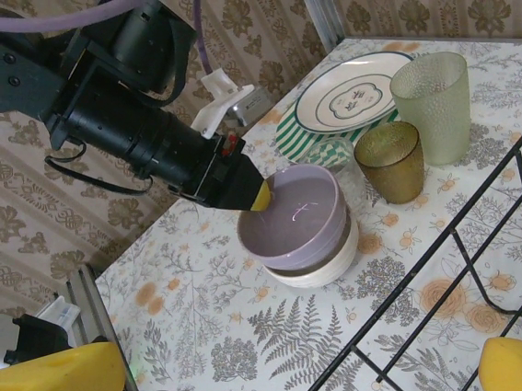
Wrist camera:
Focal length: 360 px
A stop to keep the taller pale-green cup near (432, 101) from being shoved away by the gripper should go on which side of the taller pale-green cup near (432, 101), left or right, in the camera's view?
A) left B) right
B

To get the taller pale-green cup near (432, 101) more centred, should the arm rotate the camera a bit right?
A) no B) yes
B

